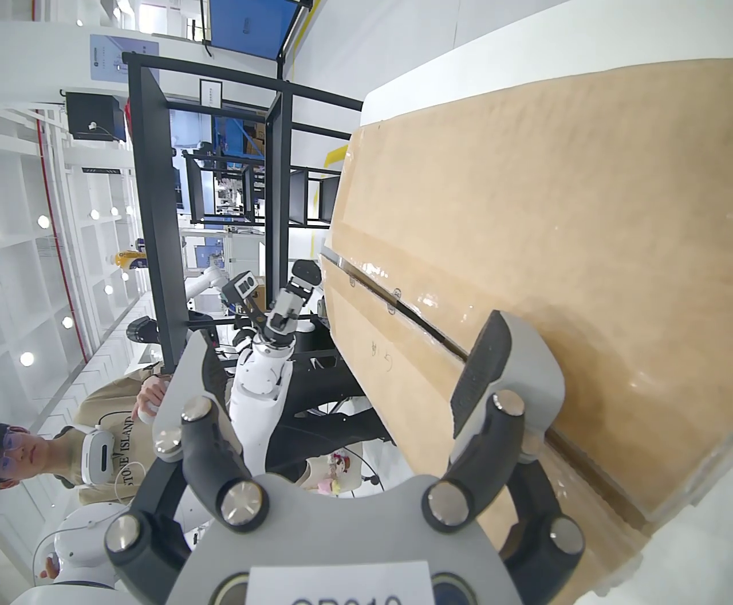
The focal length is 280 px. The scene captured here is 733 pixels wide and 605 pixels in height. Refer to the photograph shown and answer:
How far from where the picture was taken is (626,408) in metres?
0.07

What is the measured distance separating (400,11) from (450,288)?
80.30 inches

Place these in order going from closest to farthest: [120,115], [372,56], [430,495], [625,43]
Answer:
[430,495] < [625,43] < [372,56] < [120,115]

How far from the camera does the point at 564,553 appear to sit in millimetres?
57

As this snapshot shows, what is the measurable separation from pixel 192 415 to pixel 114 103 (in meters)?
4.73

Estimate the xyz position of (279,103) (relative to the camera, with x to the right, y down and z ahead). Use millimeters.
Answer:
(-211, -561, 752)

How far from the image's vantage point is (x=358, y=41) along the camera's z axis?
1796 mm

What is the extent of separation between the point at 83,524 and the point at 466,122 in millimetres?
715

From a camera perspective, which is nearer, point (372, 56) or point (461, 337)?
point (461, 337)

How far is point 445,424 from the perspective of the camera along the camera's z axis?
0.15 meters

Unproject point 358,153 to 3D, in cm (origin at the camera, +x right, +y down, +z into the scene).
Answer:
(0.3, -14.2, 25.9)

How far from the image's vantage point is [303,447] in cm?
89.4

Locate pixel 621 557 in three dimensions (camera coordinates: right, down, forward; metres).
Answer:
(0.075, 0.070, 0.069)

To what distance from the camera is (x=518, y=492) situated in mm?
73

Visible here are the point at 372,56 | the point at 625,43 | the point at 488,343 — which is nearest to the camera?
the point at 488,343

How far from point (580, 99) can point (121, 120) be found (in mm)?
4906

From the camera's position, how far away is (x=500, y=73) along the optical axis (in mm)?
296

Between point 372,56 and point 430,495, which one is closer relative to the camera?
point 430,495

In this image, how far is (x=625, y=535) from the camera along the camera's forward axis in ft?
0.23

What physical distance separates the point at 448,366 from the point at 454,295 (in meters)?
0.04

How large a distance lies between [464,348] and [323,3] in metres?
3.50

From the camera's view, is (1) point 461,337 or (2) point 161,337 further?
(2) point 161,337

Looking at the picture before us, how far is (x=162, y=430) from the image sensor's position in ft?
0.24
